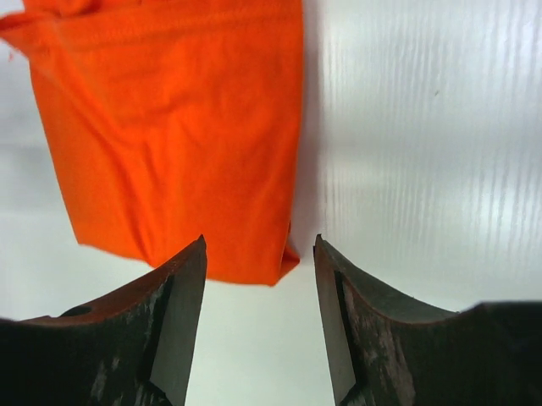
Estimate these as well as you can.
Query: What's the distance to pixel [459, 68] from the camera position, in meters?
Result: 0.162
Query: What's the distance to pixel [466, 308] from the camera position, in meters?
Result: 0.204
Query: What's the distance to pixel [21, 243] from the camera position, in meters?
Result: 0.386
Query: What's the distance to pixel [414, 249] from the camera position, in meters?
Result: 0.202
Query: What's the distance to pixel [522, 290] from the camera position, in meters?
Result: 0.186
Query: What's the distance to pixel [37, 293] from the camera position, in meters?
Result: 0.413
